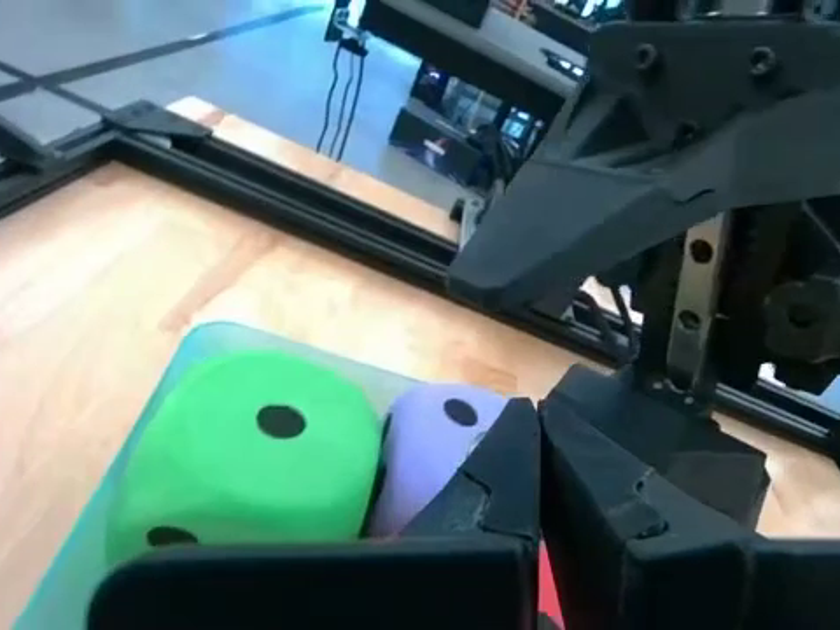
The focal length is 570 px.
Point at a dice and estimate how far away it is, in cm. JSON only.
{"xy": [251, 471], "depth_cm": 18.9}
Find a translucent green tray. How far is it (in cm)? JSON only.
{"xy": [63, 594], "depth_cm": 15.6}
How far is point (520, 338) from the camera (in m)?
0.49
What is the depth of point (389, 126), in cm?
299.5
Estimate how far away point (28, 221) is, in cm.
34.3
